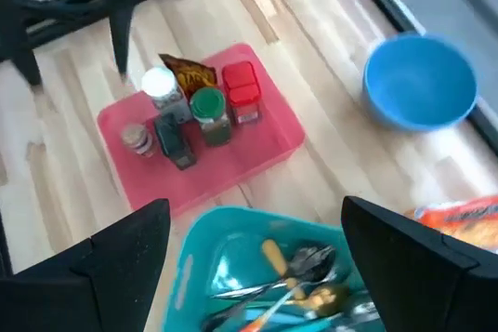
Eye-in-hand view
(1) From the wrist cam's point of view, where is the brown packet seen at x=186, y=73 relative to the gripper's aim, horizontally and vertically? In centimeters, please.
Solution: Left: 7.5 cm / up: 2.6 cm
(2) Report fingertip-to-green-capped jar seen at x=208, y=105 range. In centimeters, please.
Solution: 29.1 cm
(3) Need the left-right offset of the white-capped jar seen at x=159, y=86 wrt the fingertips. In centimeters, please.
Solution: Left: 11.0 cm
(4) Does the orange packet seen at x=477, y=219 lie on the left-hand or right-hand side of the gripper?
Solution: Right
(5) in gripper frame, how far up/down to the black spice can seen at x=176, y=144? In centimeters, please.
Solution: Down: 6.4 cm
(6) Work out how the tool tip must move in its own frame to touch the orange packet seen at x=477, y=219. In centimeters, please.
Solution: Right: 25.8 cm / down: 11.9 cm / forward: 19.3 cm
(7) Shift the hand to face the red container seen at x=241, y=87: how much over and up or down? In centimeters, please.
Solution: Left: 0.2 cm / up: 0.6 cm
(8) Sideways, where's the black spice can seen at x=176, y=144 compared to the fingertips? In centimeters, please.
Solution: Left: 8.8 cm
